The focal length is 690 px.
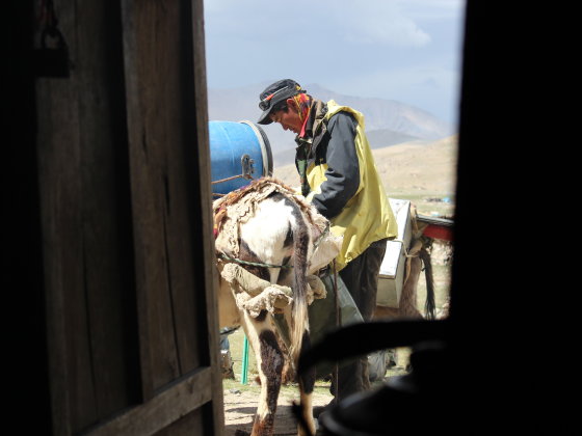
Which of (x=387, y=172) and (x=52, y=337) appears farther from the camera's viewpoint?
(x=387, y=172)

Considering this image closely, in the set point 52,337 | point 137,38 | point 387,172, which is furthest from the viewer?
point 387,172

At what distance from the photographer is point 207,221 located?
2.64 m

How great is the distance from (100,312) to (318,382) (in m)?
5.57

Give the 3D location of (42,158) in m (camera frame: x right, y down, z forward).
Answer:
(-0.62, -0.15, 1.71)

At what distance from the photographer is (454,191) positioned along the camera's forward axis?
961 mm

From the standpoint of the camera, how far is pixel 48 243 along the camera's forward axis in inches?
68.9

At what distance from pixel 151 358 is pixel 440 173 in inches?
1695

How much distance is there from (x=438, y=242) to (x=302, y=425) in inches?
275

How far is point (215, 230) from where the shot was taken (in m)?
5.05

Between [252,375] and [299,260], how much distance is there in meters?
2.92

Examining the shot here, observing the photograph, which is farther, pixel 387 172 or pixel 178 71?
pixel 387 172

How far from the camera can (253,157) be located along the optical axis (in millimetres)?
5890

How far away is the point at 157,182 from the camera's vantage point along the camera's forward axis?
2.32m

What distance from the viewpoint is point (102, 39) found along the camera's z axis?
6.68 feet

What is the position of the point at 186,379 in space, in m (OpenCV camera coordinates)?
(-0.38, 0.58, 2.47)

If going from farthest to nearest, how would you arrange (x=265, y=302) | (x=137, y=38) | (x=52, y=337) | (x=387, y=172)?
(x=387, y=172)
(x=265, y=302)
(x=137, y=38)
(x=52, y=337)

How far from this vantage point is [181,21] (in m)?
2.51

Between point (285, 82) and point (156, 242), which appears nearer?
point (156, 242)

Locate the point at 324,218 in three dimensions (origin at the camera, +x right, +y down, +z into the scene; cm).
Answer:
(25, 0, 511)

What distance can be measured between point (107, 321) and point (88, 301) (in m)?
0.11

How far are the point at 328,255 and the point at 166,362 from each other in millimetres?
2865

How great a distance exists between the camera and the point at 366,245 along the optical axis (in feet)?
18.4
